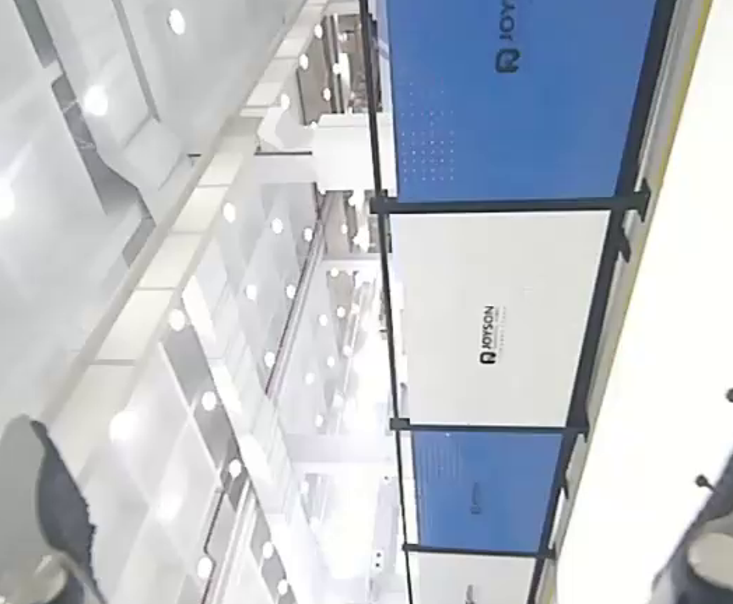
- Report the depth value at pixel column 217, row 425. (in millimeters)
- Estimated at 5411 mm.
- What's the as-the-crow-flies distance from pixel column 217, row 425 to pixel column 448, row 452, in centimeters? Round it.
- About 276 cm apart.
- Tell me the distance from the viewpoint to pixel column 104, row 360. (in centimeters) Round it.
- I'd estimate 416 cm.
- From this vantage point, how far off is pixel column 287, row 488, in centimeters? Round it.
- Approximately 571 cm.
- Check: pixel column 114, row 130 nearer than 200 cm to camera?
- Nope.
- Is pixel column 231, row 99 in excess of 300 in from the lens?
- Nope.
